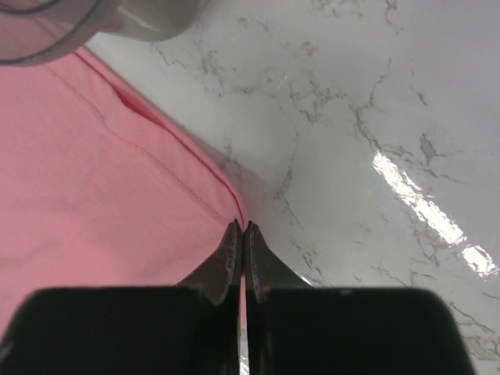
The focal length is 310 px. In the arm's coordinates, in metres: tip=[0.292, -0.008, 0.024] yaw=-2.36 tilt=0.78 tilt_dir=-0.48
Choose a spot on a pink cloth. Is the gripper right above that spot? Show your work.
Pink cloth: at (113, 201)
Going straight down, the gripper lands at: (251, 224)
Gap right in the image ≈ -0.083 m
Gap up in the image ≈ 0.010 m
Image right, in the arm's axes = (cos(yaw), sin(yaw)) = (cos(-2.36), sin(-2.36)) = (-0.710, -0.704)
Image up, in the arm's axes = (-sin(yaw), cos(yaw)) = (0.704, -0.710)
Move = gap right × image right + gap up × image up = -0.083 × (-0.710, -0.704) + 0.010 × (0.704, -0.710) = (0.066, 0.051) m
Goal = tip + move = (0.292, -0.008) + (0.066, 0.051) = (0.358, 0.043) m
Distance to move = √(0.066² + 0.051²) = 0.083 m
Lined up (within 0.02 m)? 0.083 ≥ 0.02, so no
